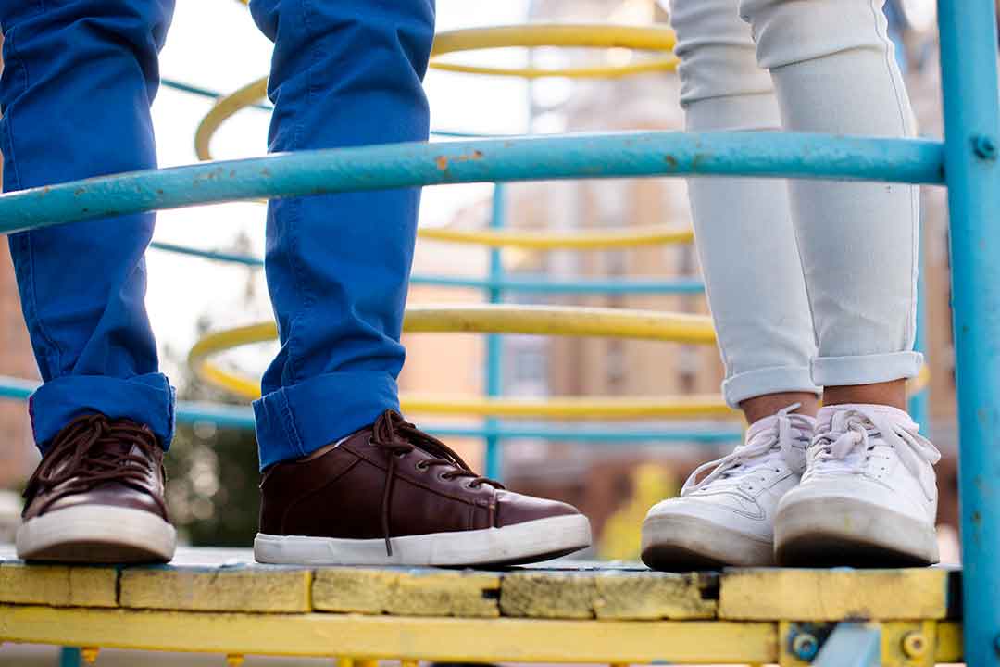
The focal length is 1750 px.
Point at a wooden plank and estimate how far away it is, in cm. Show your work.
Position in the image: (833, 594)
Endpoints: (719, 594), (947, 594)
Apparent size = 947 − 719 = 228 px
Actual size ≈ 17.5 cm
Depth = focal length × actual size / apparent size = 1750 × 17.5 / 228 = 134.3 cm
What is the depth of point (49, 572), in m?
1.466
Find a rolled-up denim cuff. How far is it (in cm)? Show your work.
Position in the image: (319, 412)
Endpoints: (257, 437), (395, 383)
Apparent size = √((395 − 257)² + (437 − 383)²) = 148 px
Actual size ≈ 13.1 cm
Depth = focal length × actual size / apparent size = 1750 × 13.1 / 148 = 154.9 cm
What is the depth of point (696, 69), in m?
1.762
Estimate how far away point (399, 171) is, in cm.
135.0
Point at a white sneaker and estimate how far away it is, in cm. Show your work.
Position in the image: (730, 502)
Endpoints: (654, 568), (814, 420)
Apparent size = √((814 − 654)² + (568 − 420)²) = 218 px
Actual size ≈ 18.7 cm
Depth = focal length × actual size / apparent size = 1750 × 18.7 / 218 = 150.1 cm
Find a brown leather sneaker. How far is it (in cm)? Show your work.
Position in the image: (404, 507)
Endpoints: (263, 495), (587, 522)
Apparent size = √((587 − 263)² + (522 − 495)²) = 325 px
Actual size ≈ 28.2 cm
Depth = focal length × actual size / apparent size = 1750 × 28.2 / 325 = 151.8 cm
